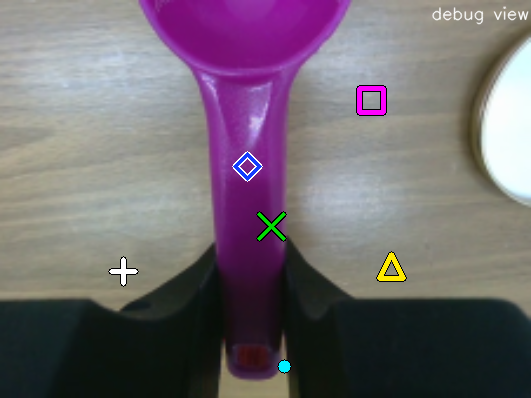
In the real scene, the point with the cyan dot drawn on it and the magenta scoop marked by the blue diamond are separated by 154 mm, point to point.
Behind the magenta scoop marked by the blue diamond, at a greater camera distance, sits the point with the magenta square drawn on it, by 53 mm.
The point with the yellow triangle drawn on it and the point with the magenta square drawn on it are 87 mm apart.
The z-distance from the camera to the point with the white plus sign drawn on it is 174 mm.
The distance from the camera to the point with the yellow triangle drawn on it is 173 mm.
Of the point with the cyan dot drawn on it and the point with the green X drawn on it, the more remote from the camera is the point with the cyan dot drawn on it.
